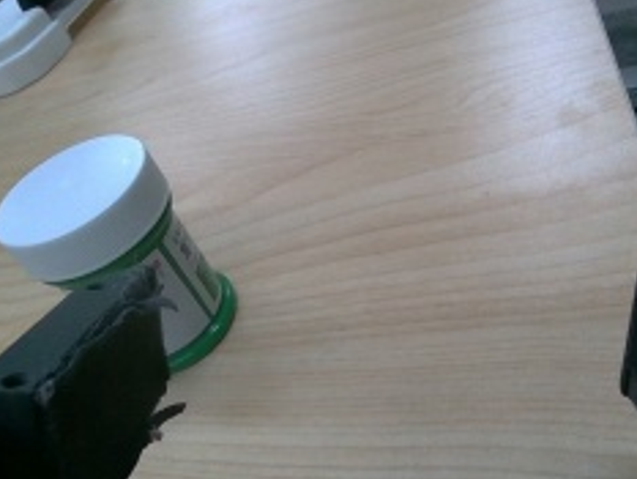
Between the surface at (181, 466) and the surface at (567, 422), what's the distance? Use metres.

The distance is about 0.089 metres.

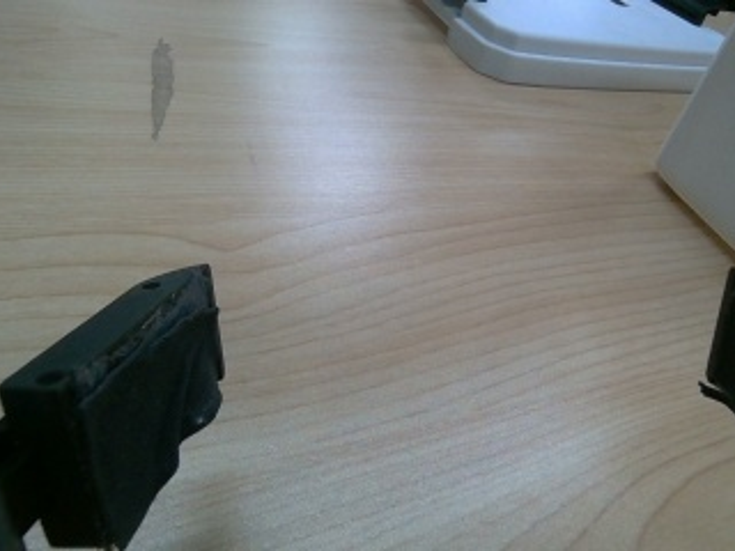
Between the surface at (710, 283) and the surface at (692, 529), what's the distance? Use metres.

The distance is about 0.110 metres.

